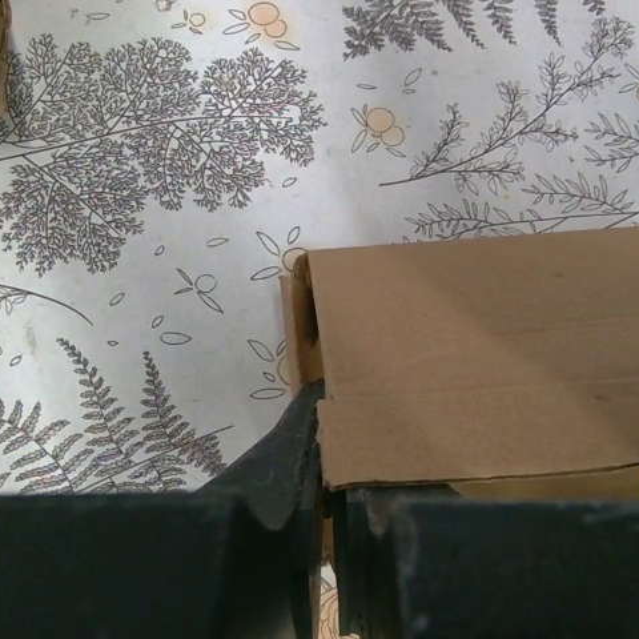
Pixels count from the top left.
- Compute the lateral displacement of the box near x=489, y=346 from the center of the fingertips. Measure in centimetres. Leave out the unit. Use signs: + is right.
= 3.3
